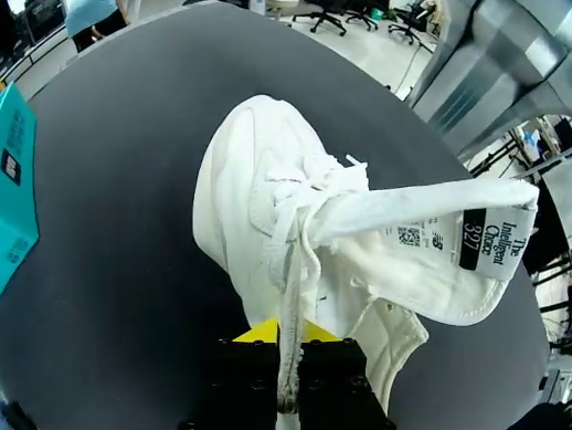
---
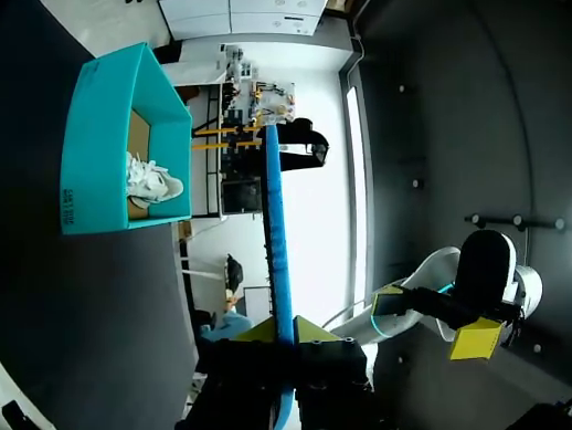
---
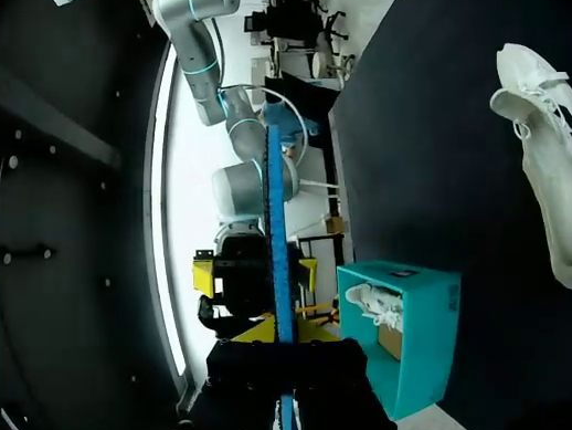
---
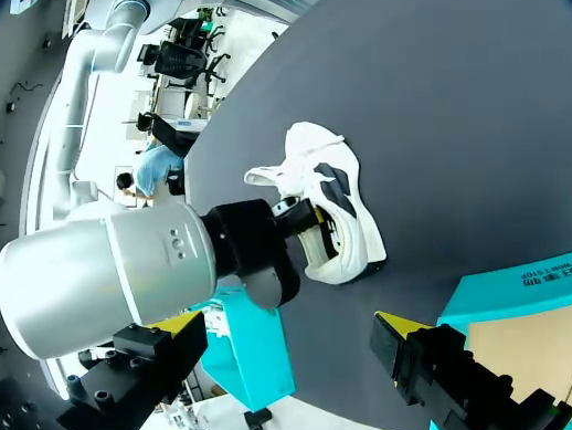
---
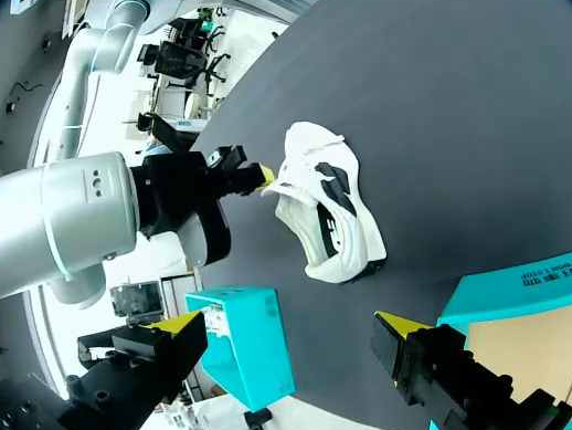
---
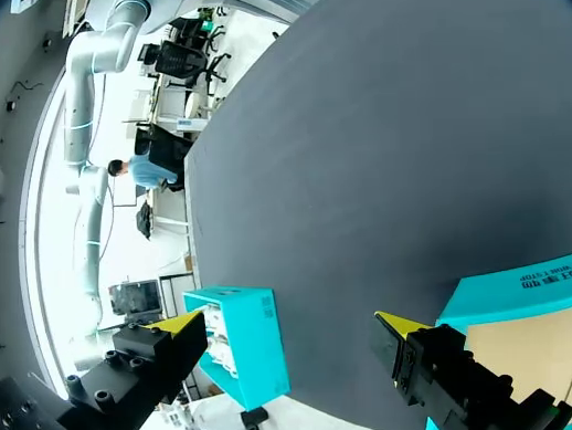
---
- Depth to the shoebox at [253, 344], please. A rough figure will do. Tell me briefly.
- Around 47 centimetres.
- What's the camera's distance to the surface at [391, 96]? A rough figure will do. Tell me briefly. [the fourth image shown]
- 31 centimetres.
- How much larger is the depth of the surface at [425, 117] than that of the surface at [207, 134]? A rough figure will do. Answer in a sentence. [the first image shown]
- It's 33 centimetres farther away.
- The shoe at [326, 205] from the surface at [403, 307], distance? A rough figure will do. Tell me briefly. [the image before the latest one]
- About 20 centimetres, straight-line.
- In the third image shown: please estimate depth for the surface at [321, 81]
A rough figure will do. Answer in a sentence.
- The depth is 257 centimetres.
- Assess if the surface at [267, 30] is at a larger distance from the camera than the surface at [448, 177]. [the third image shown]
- yes
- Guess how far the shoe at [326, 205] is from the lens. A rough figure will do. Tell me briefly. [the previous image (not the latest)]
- Close to 31 centimetres.
